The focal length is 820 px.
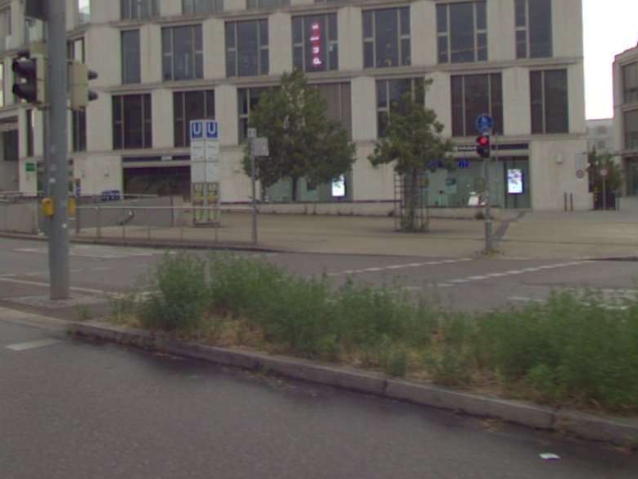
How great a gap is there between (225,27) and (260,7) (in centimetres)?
240

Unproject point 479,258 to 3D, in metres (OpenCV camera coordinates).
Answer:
(3.62, 0.41, 18.85)

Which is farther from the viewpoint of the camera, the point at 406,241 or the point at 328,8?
the point at 328,8

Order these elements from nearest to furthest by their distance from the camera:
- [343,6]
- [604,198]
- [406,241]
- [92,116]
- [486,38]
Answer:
[406,241] < [604,198] < [343,6] < [92,116] < [486,38]

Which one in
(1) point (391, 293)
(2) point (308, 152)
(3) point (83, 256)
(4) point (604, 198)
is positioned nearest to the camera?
(1) point (391, 293)

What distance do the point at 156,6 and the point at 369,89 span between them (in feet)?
48.2

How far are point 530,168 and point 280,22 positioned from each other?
16.3 metres

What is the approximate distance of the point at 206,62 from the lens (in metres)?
48.3

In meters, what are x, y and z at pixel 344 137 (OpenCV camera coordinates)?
(1.13, -4.61, 37.66)

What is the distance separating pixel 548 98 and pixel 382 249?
27084mm

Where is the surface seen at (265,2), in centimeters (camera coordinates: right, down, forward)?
(-323, -1377, 4794)

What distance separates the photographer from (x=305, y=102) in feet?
126

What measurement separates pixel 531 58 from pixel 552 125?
3.68 m

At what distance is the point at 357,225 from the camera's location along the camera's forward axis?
99.0 ft

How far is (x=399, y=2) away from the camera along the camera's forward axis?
45.2m

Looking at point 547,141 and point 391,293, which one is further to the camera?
point 547,141

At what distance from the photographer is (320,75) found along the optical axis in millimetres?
46711

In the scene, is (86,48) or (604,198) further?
(86,48)

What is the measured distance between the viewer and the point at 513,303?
34.8ft

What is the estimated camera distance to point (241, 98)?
1917 inches

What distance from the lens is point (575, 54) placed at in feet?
142

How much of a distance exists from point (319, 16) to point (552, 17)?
509 inches

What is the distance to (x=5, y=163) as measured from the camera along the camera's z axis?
63479mm
